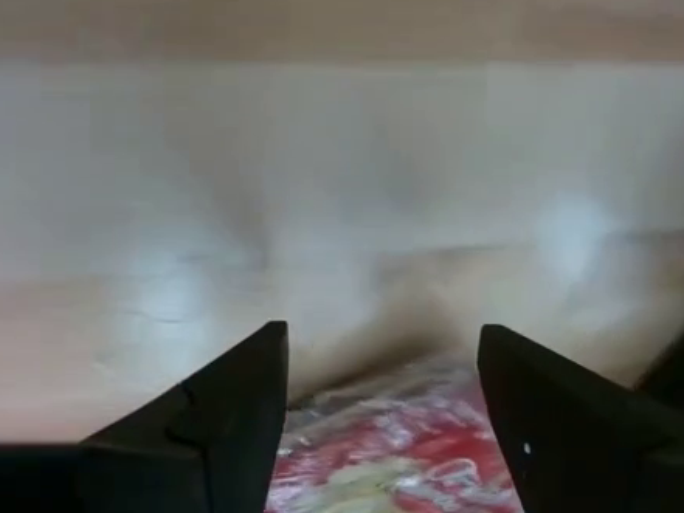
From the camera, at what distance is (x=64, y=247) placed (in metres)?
0.102

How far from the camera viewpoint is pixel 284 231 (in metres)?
0.113

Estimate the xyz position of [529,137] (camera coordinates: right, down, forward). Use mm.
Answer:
(40, -26, 109)

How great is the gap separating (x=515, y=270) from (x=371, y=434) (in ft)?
0.209

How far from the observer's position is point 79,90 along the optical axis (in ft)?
0.269

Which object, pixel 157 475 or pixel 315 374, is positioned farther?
pixel 315 374

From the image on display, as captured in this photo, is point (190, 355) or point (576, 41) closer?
point (576, 41)

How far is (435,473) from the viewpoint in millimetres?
168

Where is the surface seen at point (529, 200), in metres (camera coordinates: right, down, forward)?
(0.045, -0.013, 0.122)

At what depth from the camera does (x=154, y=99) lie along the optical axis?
86 mm

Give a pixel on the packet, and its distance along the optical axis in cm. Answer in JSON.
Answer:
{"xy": [385, 448], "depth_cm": 15.5}

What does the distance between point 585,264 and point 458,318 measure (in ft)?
0.129

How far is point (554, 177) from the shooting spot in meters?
0.118

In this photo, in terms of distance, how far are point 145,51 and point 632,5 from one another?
0.087 m

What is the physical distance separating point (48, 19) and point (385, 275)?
88 millimetres

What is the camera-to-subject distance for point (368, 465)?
15.9 centimetres

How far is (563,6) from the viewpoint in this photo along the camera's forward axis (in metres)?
0.090

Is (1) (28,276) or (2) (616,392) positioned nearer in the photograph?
(2) (616,392)
